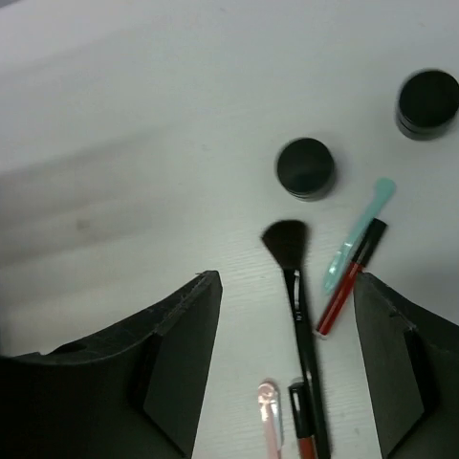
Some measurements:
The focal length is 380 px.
Query: After rotating the photo 90 degrees clockwise, is the red gloss tube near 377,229 higher or lower than the black cap near 298,396?
Result: lower
Query: Suppose a hand passes sideways just in front of the lens, blocking the red gloss tube later than the black cap near 298,396. From which side, left or right, did it enter?
Result: left
Query: Printing this photo line by line beginning at the top, would the black cap near 298,396 start printing earlier than the red gloss tube?
Result: no
